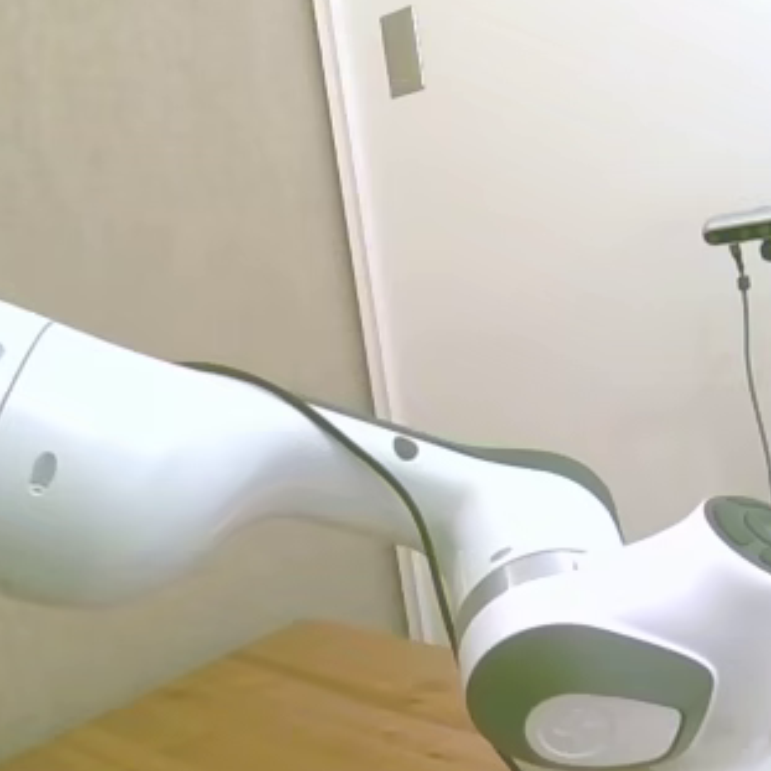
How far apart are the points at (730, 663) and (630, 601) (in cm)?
5.4
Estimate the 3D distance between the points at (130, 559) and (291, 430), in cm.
11.2
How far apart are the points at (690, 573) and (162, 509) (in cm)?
22.1
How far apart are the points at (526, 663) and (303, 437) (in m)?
0.147
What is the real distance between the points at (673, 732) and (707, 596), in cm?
6.3
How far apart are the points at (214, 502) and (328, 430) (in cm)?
9.4
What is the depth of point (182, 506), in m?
0.365
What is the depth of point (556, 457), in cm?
51.7
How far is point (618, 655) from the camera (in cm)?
41.0
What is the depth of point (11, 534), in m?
0.335
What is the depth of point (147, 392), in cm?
36.4
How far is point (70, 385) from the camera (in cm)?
34.4
